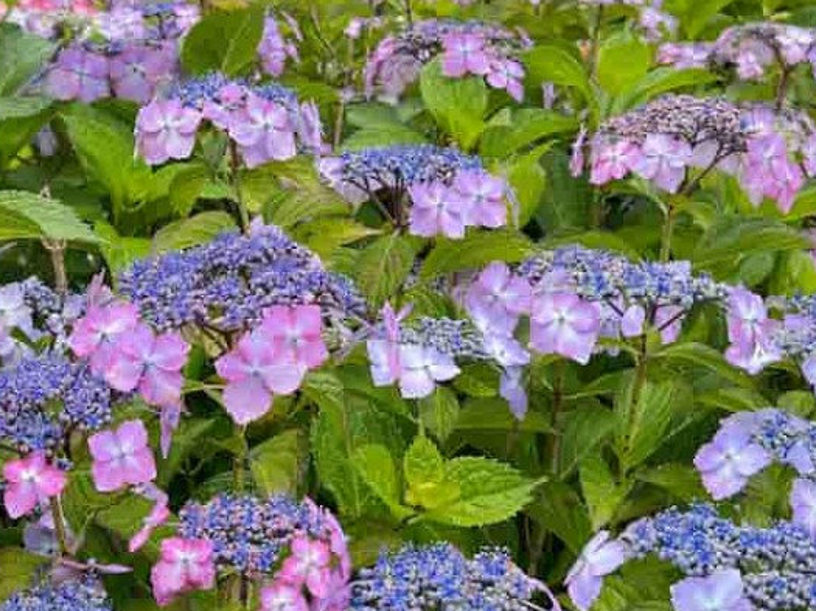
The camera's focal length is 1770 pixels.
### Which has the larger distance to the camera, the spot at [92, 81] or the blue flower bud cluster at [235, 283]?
the spot at [92, 81]

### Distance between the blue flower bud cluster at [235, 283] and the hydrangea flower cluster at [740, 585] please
270 mm

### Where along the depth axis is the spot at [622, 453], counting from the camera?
883 mm

